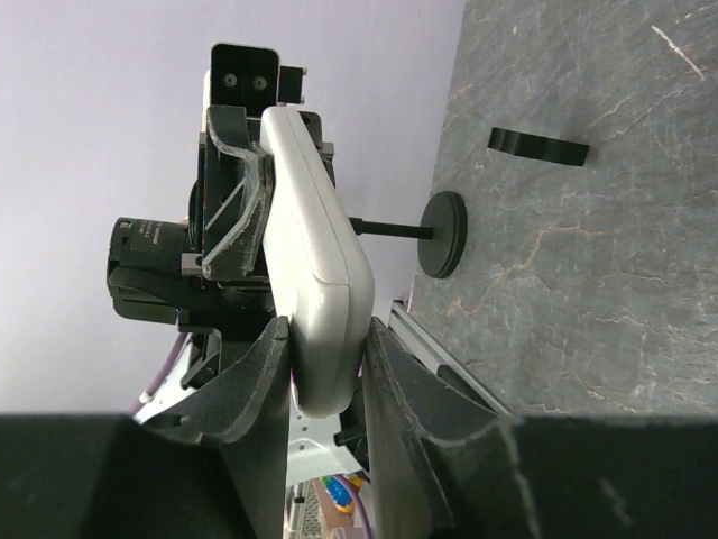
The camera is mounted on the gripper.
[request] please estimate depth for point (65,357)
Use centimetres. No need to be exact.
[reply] 69
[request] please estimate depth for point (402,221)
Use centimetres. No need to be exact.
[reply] 76
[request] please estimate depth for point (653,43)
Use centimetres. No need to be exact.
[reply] 36
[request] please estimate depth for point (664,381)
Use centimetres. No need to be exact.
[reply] 32
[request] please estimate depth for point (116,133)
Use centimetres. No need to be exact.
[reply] 64
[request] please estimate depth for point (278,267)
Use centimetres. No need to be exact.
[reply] 16
